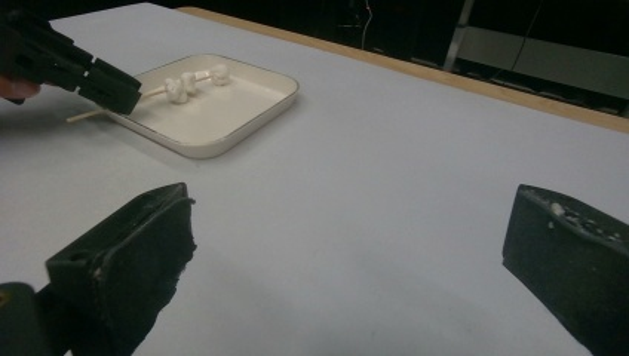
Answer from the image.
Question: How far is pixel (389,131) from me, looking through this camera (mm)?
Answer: It's 305 mm away.

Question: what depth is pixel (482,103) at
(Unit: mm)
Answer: 360 mm, roughly.

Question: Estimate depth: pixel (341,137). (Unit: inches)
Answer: 11.5 in, roughly.

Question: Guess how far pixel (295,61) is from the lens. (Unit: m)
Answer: Looks like 0.424 m.

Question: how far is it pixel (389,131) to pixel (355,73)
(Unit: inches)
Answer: 5.3 in or so.

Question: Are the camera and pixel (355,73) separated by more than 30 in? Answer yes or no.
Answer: No

